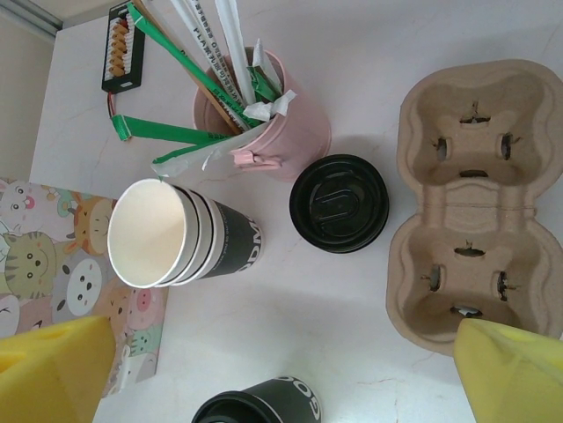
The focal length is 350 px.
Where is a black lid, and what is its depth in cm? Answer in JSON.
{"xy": [339, 203], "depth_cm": 32.9}
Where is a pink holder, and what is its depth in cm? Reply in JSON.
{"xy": [296, 138], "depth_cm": 31.1}
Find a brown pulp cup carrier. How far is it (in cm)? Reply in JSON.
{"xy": [479, 150], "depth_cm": 28.1}
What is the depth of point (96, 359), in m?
0.087
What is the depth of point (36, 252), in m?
0.285
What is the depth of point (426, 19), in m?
0.345
